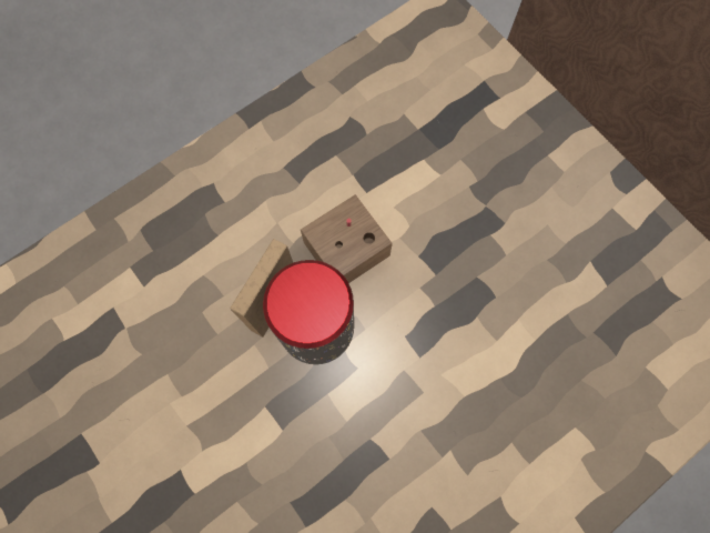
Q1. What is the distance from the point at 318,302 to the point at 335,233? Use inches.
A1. 4.4 in

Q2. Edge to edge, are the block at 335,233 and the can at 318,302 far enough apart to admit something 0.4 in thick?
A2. nope

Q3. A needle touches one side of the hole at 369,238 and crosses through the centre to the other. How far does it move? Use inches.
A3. 0.5 in

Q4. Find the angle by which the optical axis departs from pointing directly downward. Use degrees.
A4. 17 deg

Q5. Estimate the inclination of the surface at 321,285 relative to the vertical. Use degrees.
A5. 90 deg

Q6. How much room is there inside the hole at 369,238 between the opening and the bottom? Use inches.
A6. 0.6 in

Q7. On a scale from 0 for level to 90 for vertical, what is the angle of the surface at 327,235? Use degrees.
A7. 0 deg

